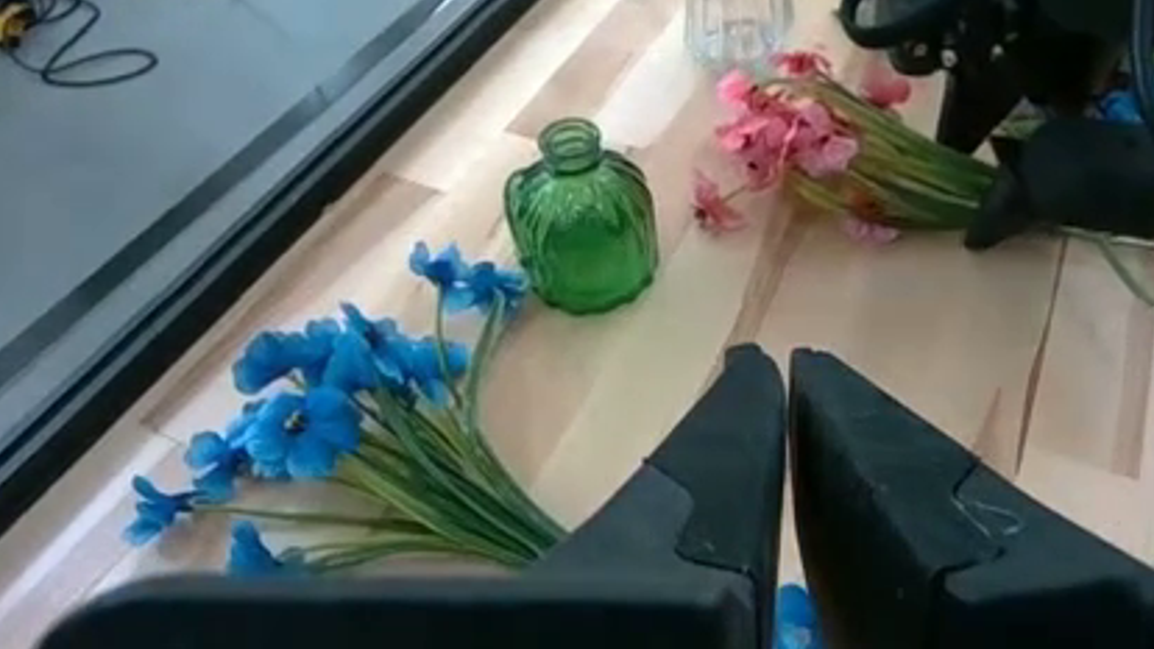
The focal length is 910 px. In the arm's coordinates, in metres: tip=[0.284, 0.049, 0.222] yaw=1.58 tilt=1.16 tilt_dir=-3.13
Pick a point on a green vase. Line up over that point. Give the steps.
Green vase: at (578, 207)
Going straight down, the gripper lands: below the image
Gap right in the image ≈ -0.068 m
Gap up in the image ≈ 0.225 m
Image right, in the arm's axes = (cos(yaw), sin(yaw)) = (cos(1.58), sin(1.58)) = (-0.009, 1.000)
Image up, in the arm's axes = (-sin(yaw), cos(yaw)) = (-1.000, -0.009)
Move = gap right × image right + gap up × image up = -0.068 × (-0.009, 1.000) + 0.225 × (-1.000, -0.009) = (-0.224, -0.070) m
Goal = tip + move = (0.284, 0.049) + (-0.224, -0.070) = (0.060, -0.021) m
Distance to move = √((-0.224)² + (-0.070)²) = 0.235 m
Lined up before the move (within 0.02 m)? 0.235 ≥ 0.02, so no
